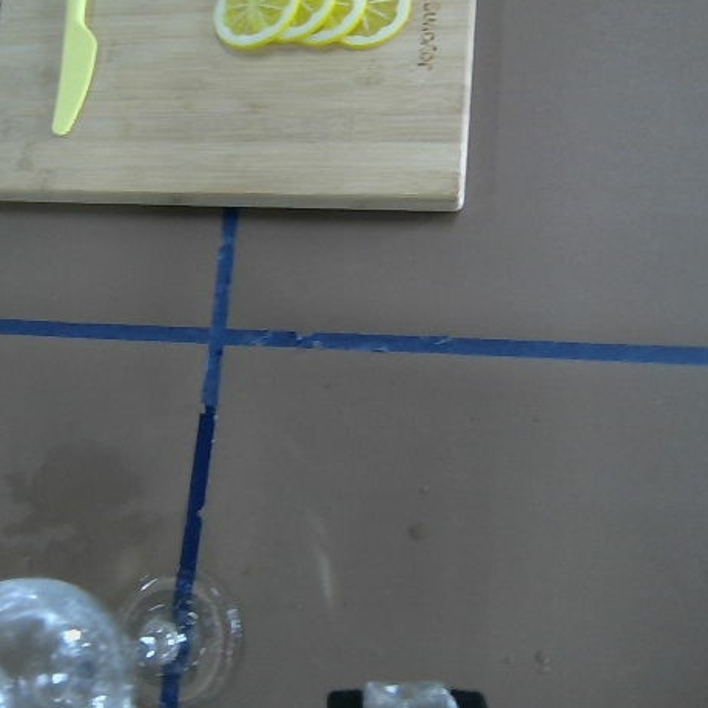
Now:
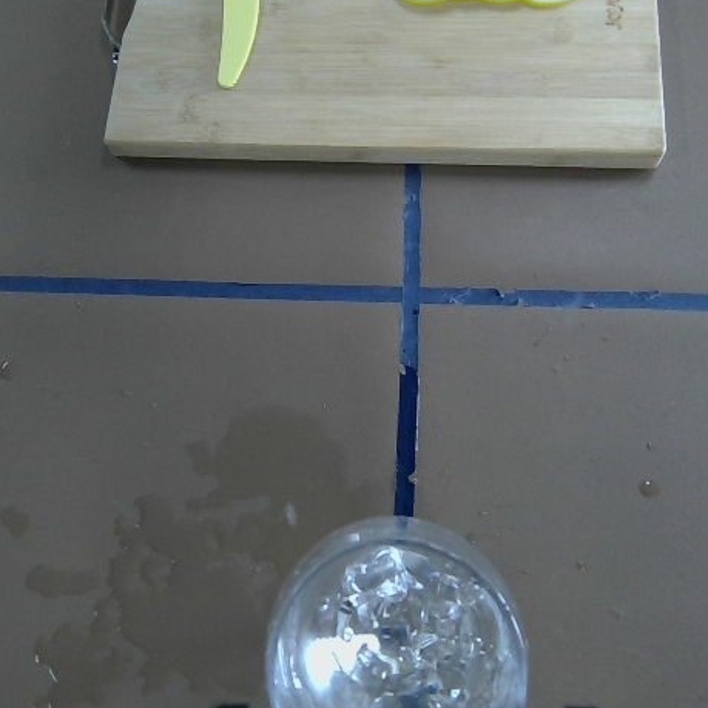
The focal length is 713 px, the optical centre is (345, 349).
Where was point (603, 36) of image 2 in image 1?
[414, 77]
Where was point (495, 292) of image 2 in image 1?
[294, 334]
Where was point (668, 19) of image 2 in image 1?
[491, 53]
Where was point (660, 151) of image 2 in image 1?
[456, 196]
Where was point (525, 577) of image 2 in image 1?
[292, 611]
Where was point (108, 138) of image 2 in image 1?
out of view
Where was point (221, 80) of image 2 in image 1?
[55, 129]
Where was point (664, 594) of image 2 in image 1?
[418, 633]
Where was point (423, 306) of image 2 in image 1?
[227, 347]
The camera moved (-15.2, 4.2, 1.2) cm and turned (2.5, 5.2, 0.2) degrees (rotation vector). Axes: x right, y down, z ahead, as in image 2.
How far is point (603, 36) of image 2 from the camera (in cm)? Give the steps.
Match in image 1: (414, 77)
Lens distortion: small
Corrected for the turn = (414, 77) rotated by (-2.5, -5.2, -0.2) degrees = (348, 113)
Shift in x = 348 - 603 = -255 px
Pixels from centre = 348 - 345 = 3 px
Depth = (focal length × move right - pixels from centre × move ahead) / shift = (713 × (-15.2) - 3 × 1.2) / (-255) = (-10837.6 - 3.6) / (-255) = -10841.2 / (-255) = 42.5 cm
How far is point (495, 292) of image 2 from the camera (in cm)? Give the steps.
Match in image 1: (294, 334)
Lens distortion: small
Corrected for the turn = (294, 334) rotated by (-2.5, -5.2, -0.2) degrees = (228, 365)
Shift in x = 228 - 495 = -267 px
Pixels from centre = 228 - 345 = -117 px
Depth = (focal length × move right - pixels from centre × move ahead) / shift = (713 × (-15.2) - (-117) × 1.2) / (-267) = (-10837.6 - (-140.4)) / (-267) = -10697.2 / (-267) = 40.1 cm
